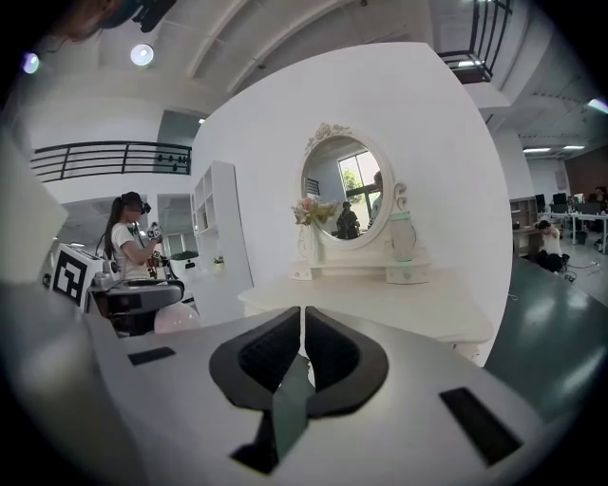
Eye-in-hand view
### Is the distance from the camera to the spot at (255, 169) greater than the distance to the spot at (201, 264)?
No.

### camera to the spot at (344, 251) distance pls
74.8 centimeters.

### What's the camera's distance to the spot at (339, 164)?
72.5 centimeters.

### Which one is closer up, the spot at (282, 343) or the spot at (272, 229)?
The spot at (282, 343).

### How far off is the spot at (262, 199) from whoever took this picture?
113.5 centimeters.

